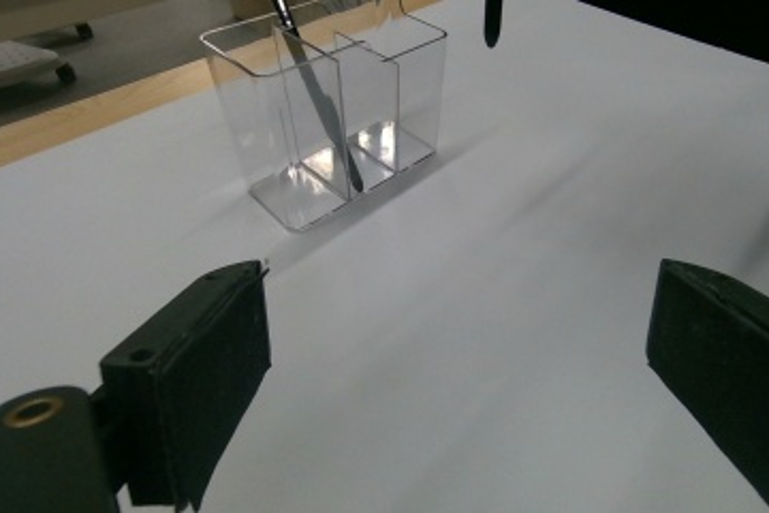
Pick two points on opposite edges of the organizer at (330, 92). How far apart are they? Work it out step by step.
Real size: about 13.3 cm
Opposite edges: (234, 137), (443, 76)
Size in the image = sqrt((443 - 234)^2 + (137 - 76)^2) = 218 px
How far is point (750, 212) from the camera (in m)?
0.306
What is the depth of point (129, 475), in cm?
6.1
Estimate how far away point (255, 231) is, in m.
0.283
